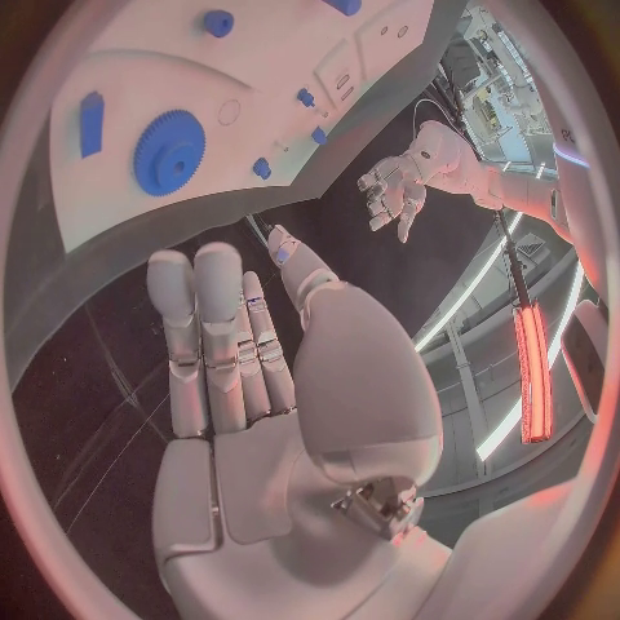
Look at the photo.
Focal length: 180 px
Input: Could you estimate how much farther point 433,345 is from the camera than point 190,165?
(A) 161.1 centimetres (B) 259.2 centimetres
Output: B
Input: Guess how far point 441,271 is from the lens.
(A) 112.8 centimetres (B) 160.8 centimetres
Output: A
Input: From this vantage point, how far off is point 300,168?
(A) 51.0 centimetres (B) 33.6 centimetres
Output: B
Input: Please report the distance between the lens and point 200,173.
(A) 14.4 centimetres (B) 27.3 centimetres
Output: A
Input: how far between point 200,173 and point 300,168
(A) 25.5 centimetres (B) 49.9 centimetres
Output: A
